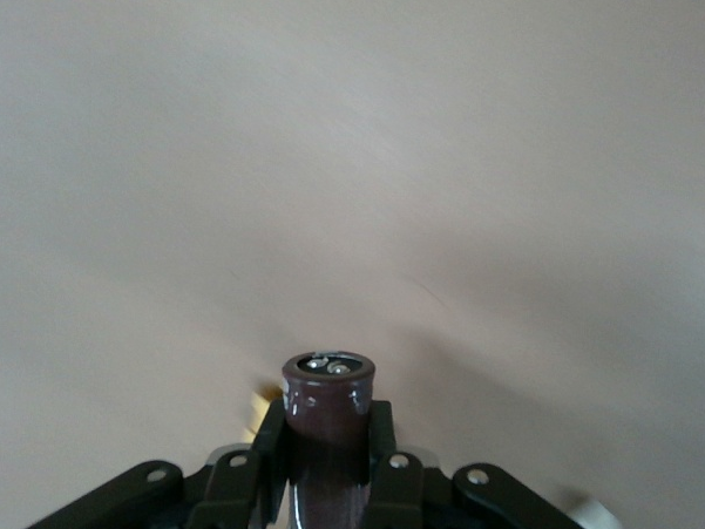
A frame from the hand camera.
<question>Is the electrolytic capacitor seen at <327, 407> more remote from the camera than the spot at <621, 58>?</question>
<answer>Nope.</answer>
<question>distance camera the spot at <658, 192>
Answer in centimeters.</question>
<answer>20.3 centimetres.</answer>
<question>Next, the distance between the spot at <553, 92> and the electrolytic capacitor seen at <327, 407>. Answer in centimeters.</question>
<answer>17.5 centimetres.</answer>
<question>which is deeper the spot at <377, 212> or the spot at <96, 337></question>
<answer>The spot at <96, 337>.</answer>
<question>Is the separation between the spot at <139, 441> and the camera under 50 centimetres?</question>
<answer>Yep.</answer>
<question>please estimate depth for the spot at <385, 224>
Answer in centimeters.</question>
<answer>23.9 centimetres.</answer>
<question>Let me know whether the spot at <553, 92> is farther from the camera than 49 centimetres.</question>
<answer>Nope.</answer>
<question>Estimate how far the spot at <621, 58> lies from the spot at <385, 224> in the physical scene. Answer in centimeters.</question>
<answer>13.0 centimetres.</answer>
